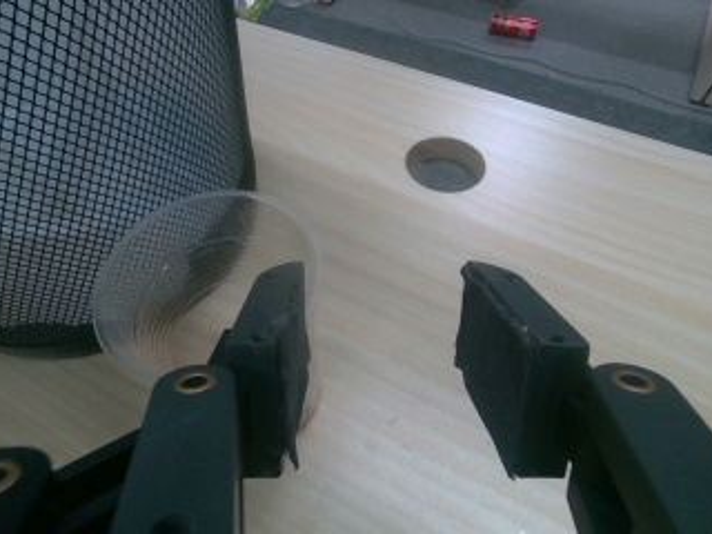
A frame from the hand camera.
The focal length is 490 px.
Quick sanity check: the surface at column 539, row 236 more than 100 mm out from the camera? Yes.
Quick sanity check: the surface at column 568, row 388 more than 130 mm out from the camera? No.
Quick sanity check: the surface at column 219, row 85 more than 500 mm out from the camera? No.
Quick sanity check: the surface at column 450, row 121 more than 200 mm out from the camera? Yes.
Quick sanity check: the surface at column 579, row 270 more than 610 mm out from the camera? No.
